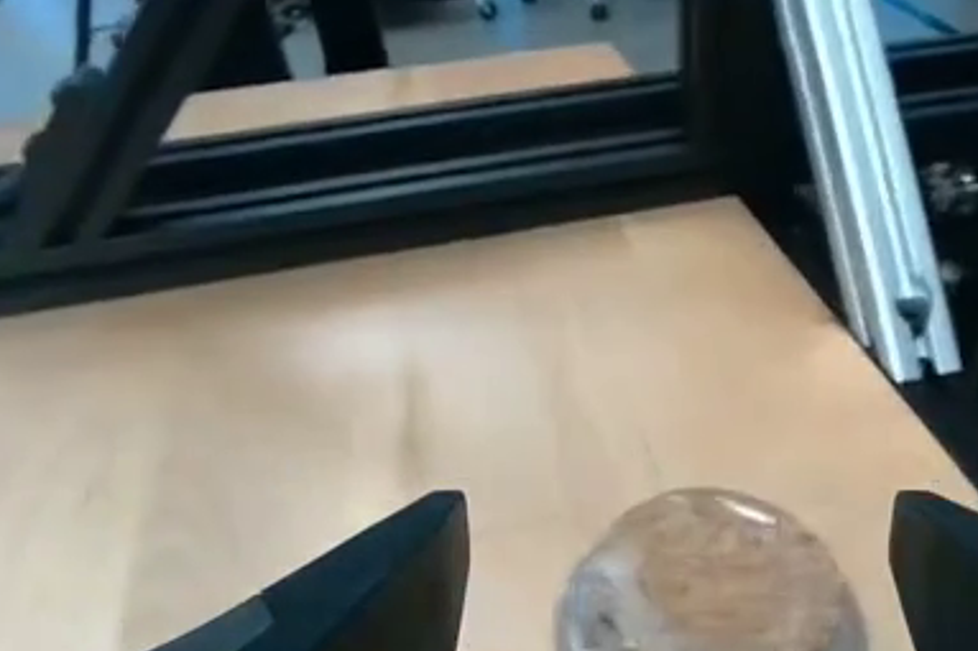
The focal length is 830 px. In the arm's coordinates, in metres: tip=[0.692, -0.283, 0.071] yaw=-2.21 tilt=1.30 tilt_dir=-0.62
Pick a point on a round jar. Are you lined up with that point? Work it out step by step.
Round jar: pixel (713, 631)
Spot straight below the gripper: (675, 540)
Gap right in the picture ≈ 0.003 m
Gap up in the picture ≈ -0.018 m
Picture right, in the arm's axes = (cos(yaw), sin(yaw)) = (cos(-2.21), sin(-2.21)) = (-0.597, -0.803)
Picture up, in the arm's axes = (-sin(yaw), cos(yaw)) = (0.803, -0.597)
Move = gap right × picture right + gap up × picture up = 0.003 × (-0.597, -0.803) + (-0.018) × (0.803, -0.597) = (-0.016, 0.008) m
New position = tip + move = (0.692, -0.283) + (-0.016, 0.008) = (0.676, -0.275) m
Distance to move = √((-0.016)² + 0.008²) = 0.018 m
Lined up (within 0.02 m)? 0.018 < 0.02, so yes
